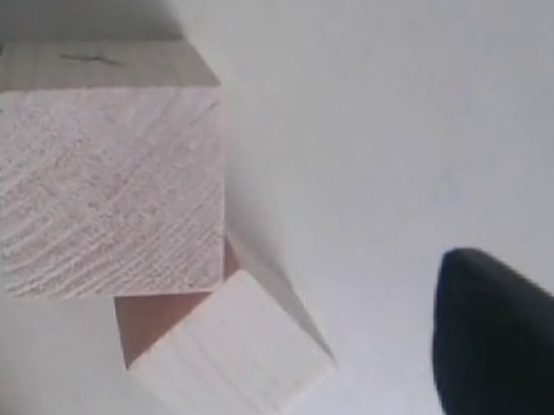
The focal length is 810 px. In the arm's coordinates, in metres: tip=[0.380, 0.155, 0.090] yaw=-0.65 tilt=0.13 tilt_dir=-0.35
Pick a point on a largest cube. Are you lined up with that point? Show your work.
Largest cube: pixel (109, 142)
Where the gripper would land: (137, 166)
Offset right in the picture ≈ -0.006 m
Offset up in the picture ≈ 0.004 m
Picture right, in the arm's axes = (cos(yaw), sin(yaw)) = (cos(-0.65), sin(-0.65)) = (0.796, -0.605)
Picture up, in the arm's axes = (-sin(yaw), cos(yaw)) = (0.605, 0.796)
Move = offset right * picture right + offset up * picture up = -0.006 * (0.796, -0.605) + 0.004 * (0.605, 0.796) = (-0.002, 0.007) m
New position = tip + move = (0.380, 0.155) + (-0.002, 0.007) = (0.378, 0.162) m
Length of the move = sqrt((-0.002)^2 + 0.007^2) = 0.007 m
Lined up (within 0.02 m)? 0.007 < 0.02, so yes
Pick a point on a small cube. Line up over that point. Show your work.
Small cube: pixel (230, 354)
Where the gripper would land: (137, 166)
Offset right in the picture ≈ 0.025 m
Offset up in the picture ≈ -0.056 m
Picture right, in the arm's axes = (cos(yaw), sin(yaw)) = (cos(-0.65), sin(-0.65)) = (0.796, -0.605)
Picture up, in the arm's axes = (-sin(yaw), cos(yaw)) = (0.605, 0.796)
Move = offset right * picture right + offset up * picture up = 0.025 * (0.796, -0.605) + (-0.056) * (0.605, 0.796) = (-0.014, -0.060) m
New position = tip + move = (0.380, 0.155) + (-0.014, -0.060) = (0.366, 0.095) m
Length of the move = sqrt((-0.014)^2 + (-0.060)^2) = 0.062 m
Lined up before moving (within 0.02 m)? 0.062 >= 0.02, so no
